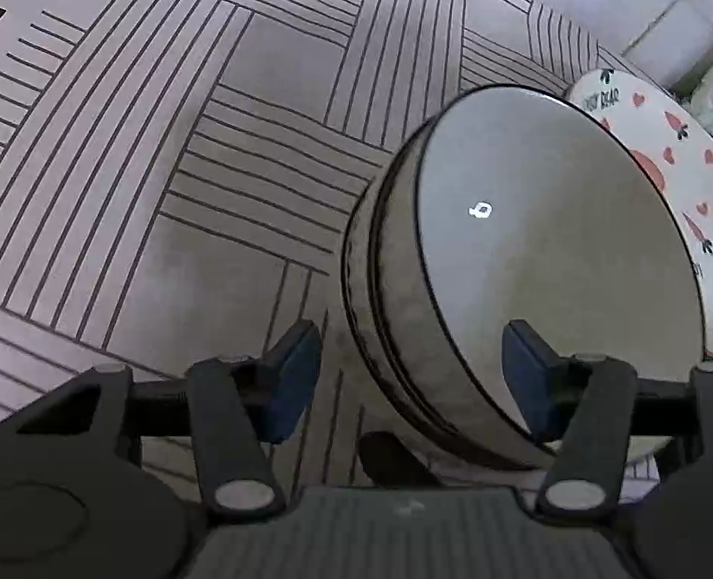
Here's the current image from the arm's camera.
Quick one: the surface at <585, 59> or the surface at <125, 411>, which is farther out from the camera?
the surface at <585, 59>
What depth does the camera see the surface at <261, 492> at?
approximately 0.067 m
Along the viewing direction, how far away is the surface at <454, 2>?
approximately 0.357 m
